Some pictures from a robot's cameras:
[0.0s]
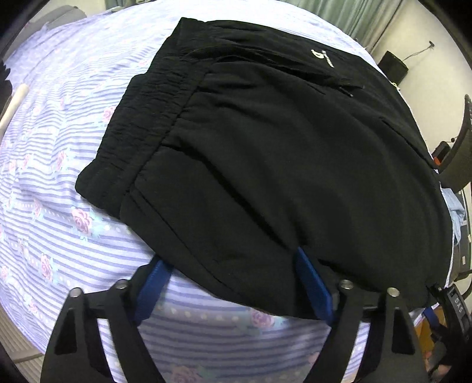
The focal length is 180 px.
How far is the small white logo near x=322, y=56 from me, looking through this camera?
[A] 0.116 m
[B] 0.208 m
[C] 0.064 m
[B]
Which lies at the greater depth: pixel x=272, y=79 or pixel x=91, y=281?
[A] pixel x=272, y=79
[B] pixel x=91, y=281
[A]
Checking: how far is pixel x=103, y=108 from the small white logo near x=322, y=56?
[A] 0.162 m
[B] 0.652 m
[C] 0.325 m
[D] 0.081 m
[C]
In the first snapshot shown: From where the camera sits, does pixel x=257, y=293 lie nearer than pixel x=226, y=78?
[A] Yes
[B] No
[A]
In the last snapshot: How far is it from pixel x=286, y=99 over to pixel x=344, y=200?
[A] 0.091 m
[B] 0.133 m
[A]
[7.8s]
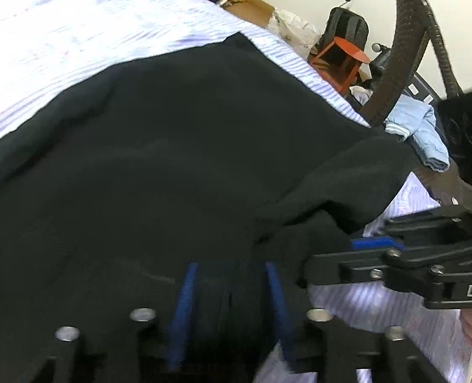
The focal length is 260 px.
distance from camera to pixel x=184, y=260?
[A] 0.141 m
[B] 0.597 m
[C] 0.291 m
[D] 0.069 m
[A]
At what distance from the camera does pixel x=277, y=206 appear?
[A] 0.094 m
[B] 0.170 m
[B]
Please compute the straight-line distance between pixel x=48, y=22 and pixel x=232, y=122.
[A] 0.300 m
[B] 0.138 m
[A]
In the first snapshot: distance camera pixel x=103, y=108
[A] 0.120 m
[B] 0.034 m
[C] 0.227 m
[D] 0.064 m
[A]
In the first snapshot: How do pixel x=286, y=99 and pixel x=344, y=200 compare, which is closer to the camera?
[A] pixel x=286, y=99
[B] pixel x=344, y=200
[B]
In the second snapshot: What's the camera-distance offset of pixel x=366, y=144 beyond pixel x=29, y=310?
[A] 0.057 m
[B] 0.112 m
[B]
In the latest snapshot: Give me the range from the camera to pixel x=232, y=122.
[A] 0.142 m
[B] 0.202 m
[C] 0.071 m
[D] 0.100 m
[B]
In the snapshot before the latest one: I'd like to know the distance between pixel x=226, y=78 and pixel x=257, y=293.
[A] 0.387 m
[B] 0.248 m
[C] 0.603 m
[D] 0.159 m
[D]
